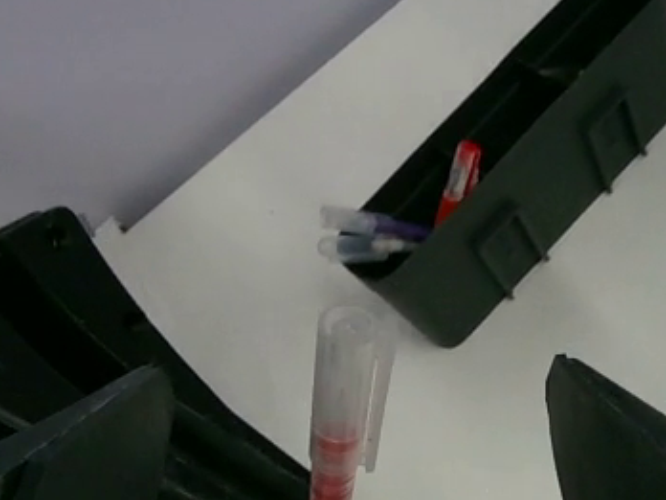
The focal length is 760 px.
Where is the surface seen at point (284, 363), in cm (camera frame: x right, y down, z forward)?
(-3.3, 7.9, 53.3)

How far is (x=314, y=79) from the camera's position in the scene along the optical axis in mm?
671

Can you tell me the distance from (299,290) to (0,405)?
0.380 metres

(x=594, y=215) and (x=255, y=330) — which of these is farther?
(x=255, y=330)

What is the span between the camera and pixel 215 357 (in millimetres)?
569

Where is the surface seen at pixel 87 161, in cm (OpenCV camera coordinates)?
(-21.2, -7.6, 67.2)

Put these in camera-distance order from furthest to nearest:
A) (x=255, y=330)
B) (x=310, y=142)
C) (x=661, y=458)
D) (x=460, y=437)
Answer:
(x=310, y=142) > (x=255, y=330) > (x=460, y=437) > (x=661, y=458)

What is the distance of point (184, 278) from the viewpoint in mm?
628

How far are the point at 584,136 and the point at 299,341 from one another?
0.238 metres

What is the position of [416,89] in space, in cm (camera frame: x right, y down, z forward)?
(6.7, -12.7, 60.2)

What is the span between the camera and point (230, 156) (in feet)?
2.224

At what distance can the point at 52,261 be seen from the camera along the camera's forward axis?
0.690 ft

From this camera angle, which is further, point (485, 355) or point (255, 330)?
point (255, 330)

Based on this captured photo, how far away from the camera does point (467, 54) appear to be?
59.3 cm

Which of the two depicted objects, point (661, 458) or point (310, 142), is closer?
point (661, 458)

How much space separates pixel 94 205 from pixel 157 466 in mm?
598

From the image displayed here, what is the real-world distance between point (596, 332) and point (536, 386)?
1.82 inches

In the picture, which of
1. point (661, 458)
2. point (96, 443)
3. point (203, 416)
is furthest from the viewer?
point (203, 416)

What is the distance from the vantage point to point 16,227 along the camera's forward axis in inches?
8.24

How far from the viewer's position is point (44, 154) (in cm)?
65.3

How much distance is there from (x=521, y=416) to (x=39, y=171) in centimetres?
45.7

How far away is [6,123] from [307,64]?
0.847 feet

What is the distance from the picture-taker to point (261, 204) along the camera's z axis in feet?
2.055
